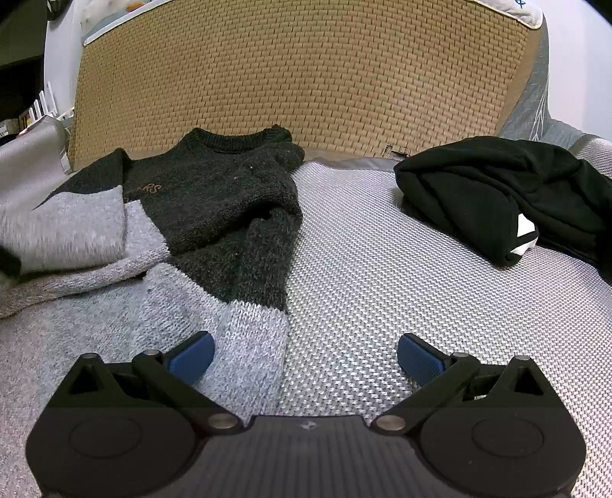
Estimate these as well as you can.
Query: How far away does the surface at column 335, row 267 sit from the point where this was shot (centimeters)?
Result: 20.6 centimeters
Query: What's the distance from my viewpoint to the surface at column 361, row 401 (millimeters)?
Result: 121 millimeters
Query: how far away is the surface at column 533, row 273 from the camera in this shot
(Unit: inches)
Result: 7.9 inches
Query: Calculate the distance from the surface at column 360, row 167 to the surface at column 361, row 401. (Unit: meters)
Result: 0.365 meters
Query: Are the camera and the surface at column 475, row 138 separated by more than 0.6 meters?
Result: no
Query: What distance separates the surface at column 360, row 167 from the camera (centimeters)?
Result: 41.1 centimeters
